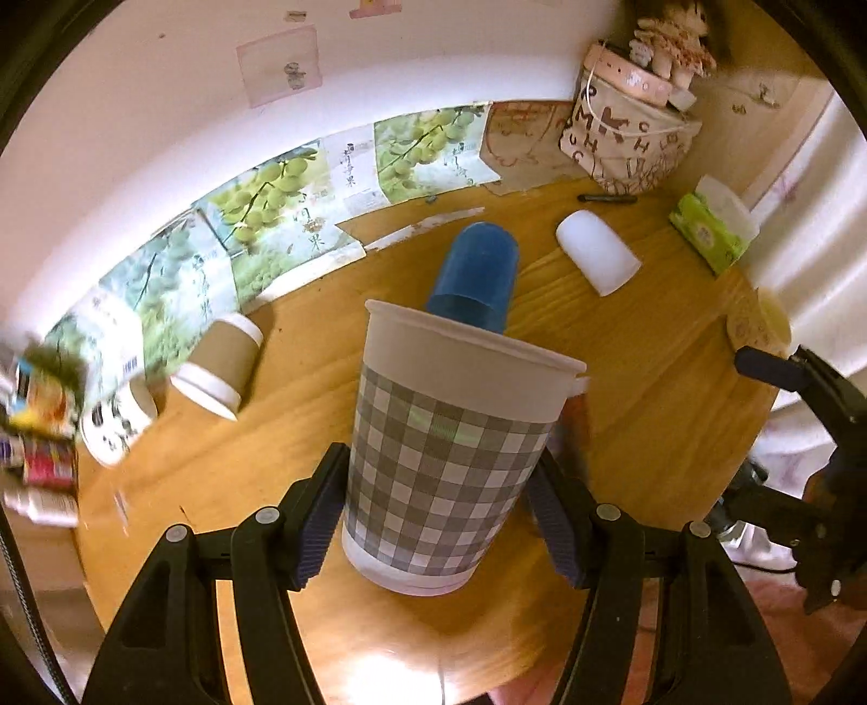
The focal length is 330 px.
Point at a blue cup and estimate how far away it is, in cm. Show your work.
Position in the image: (474, 287)
Opposite edges: (443, 263), (514, 284)
Apparent span = sqrt((514 - 443)^2 + (284 - 263)^2) = 74 px
Real span ≈ 6.4 cm
Depth = focal length * real span / apparent span = 330 * 6.4 / 74 = 28.5 cm
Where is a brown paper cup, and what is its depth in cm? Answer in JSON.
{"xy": [215, 375], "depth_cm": 23.0}
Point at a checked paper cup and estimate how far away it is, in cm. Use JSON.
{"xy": [459, 407], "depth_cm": 7.2}
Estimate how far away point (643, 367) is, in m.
0.309
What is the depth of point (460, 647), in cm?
21.0
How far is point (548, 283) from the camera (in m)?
0.339
